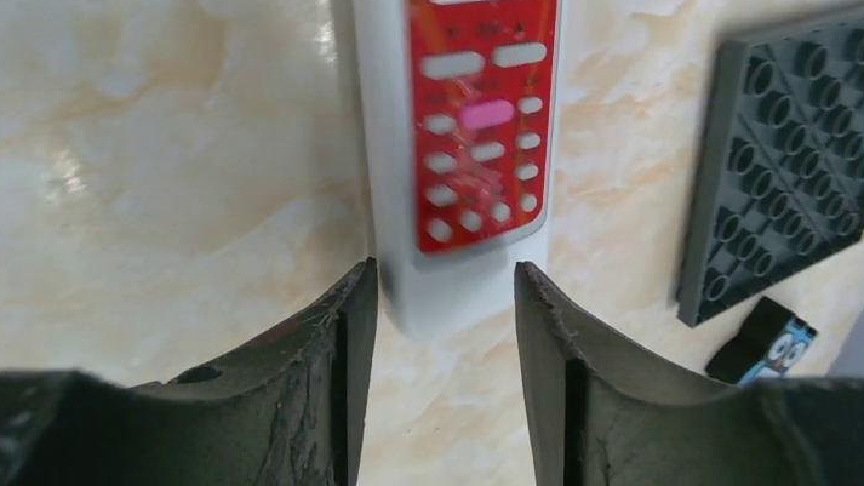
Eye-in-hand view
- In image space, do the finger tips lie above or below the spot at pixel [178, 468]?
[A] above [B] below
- A
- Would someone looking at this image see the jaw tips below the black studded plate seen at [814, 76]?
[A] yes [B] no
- A
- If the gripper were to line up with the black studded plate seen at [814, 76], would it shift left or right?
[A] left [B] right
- B
